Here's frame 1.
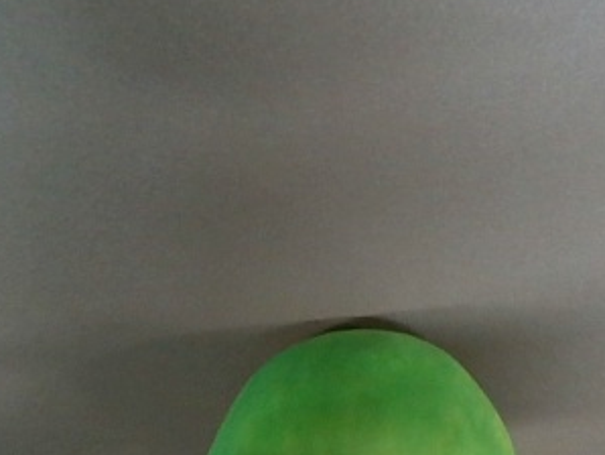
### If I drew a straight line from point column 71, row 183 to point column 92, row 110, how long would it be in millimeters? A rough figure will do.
20 millimeters

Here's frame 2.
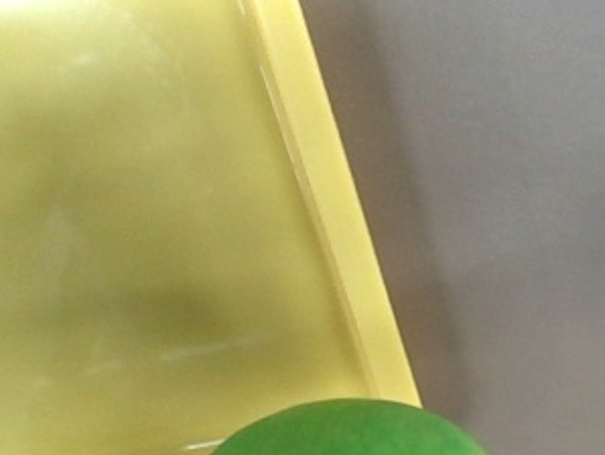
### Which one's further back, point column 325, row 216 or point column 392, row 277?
point column 392, row 277

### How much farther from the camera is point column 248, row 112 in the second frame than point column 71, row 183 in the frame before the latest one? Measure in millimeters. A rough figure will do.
86 millimeters

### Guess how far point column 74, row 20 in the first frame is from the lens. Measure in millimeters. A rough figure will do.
186 millimeters

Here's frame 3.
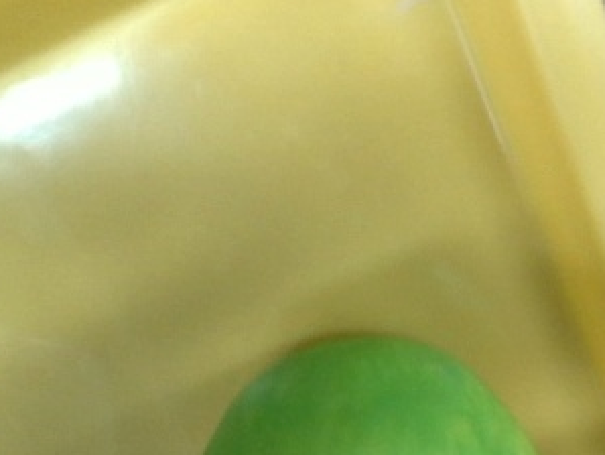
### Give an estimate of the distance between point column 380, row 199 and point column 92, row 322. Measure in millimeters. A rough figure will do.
76 millimeters

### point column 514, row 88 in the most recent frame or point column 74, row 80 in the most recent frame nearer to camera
point column 514, row 88 in the most recent frame

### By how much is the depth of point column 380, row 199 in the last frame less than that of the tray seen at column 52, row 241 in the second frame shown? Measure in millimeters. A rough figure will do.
150 millimeters

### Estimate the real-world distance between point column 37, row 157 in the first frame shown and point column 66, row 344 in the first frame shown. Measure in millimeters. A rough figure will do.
52 millimeters

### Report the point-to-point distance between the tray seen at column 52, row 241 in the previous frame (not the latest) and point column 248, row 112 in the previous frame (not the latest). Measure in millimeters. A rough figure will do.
98 millimeters

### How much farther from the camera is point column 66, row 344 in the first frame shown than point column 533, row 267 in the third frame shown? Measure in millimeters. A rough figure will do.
47 millimeters

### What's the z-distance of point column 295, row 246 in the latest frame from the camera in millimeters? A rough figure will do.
179 millimeters

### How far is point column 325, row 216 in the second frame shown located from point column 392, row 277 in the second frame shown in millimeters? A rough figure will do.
54 millimeters

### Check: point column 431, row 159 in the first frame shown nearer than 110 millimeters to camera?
no

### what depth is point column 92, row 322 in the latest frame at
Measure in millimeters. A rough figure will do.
194 millimeters

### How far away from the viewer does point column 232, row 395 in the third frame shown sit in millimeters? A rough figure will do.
194 millimeters

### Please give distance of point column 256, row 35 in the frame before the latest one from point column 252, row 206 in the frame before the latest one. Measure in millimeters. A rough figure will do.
63 millimeters

